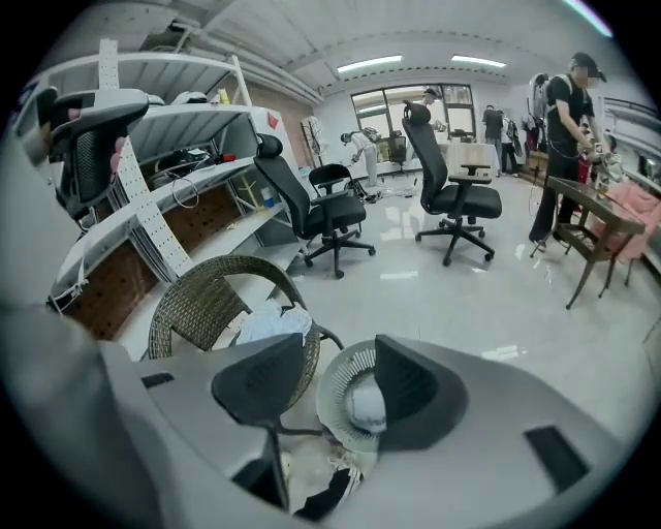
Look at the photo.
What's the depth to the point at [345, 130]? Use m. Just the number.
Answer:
3.624
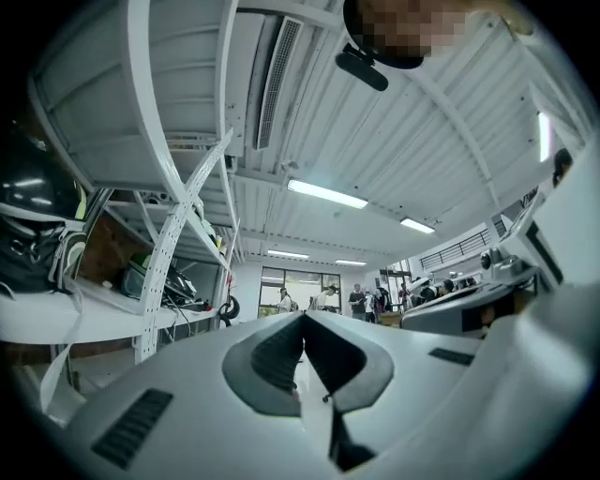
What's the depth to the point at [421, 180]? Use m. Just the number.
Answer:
1.816
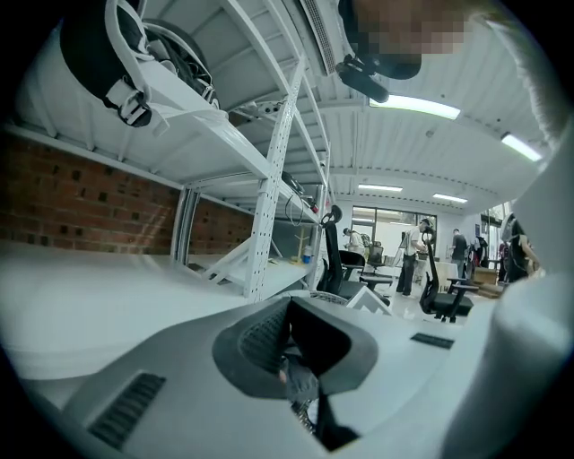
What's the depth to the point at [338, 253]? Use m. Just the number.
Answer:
0.958
